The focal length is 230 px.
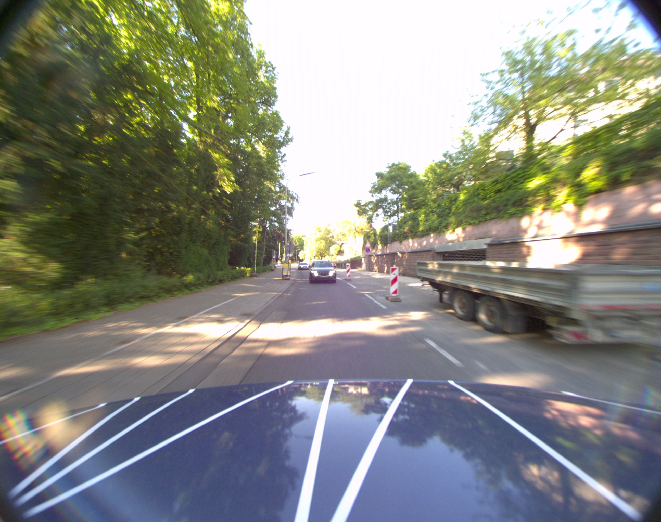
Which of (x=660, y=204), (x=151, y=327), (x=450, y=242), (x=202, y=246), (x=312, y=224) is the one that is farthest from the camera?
(x=312, y=224)

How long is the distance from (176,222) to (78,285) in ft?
13.8

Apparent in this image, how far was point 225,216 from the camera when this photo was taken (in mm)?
13405

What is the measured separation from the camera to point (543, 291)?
3501 millimetres

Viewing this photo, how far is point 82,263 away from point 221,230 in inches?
352

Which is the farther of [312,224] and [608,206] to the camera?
[312,224]

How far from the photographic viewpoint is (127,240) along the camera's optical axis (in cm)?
685

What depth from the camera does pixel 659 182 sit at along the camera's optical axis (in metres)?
6.05

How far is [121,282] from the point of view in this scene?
23.9 ft

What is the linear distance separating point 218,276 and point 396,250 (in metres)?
18.7

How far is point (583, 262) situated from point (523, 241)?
244 cm

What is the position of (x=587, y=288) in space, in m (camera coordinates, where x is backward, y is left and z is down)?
(-3.04, -3.35, 0.33)

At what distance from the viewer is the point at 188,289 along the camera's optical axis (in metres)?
9.59

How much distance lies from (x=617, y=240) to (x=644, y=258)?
0.73 m

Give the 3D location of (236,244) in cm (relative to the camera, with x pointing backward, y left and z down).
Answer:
(-1599, 659, -130)

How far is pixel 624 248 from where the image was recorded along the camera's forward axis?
20.6 ft

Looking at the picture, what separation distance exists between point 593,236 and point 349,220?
209ft

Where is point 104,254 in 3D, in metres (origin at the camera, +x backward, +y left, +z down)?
(-6.22, 6.09, -0.25)

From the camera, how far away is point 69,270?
18.3ft

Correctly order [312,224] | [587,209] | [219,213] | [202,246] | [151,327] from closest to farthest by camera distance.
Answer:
[151,327] → [587,209] → [202,246] → [219,213] → [312,224]

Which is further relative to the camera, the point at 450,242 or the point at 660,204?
the point at 450,242

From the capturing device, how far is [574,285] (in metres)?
3.10
